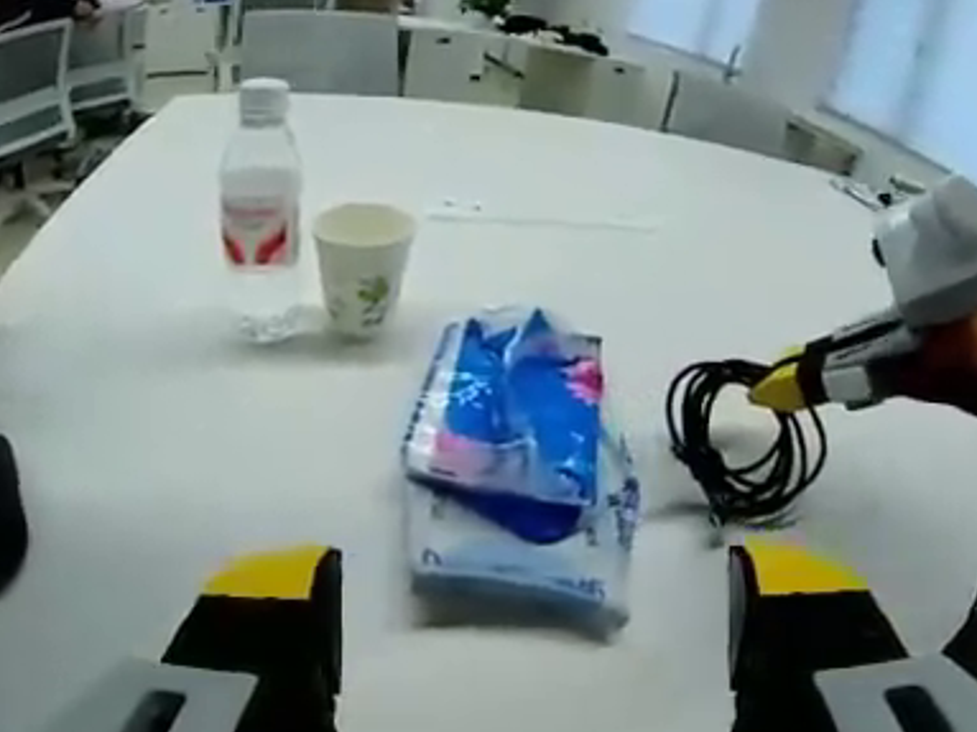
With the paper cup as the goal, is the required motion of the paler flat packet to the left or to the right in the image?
left
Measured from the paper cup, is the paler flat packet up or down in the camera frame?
down
